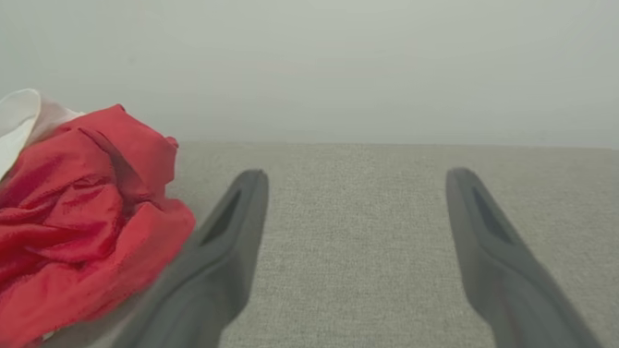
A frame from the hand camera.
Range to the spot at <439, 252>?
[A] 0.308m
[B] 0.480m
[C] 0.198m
[A] 0.308m
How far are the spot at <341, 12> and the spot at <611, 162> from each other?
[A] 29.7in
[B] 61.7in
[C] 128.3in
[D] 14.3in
[D] 14.3in
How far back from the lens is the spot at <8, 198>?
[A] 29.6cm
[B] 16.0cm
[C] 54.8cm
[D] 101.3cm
[A] 29.6cm
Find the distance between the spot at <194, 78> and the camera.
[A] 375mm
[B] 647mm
[B] 647mm
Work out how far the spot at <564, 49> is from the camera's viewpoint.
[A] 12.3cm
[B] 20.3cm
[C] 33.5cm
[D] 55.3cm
[D] 55.3cm
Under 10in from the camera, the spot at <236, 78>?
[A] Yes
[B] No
[B] No
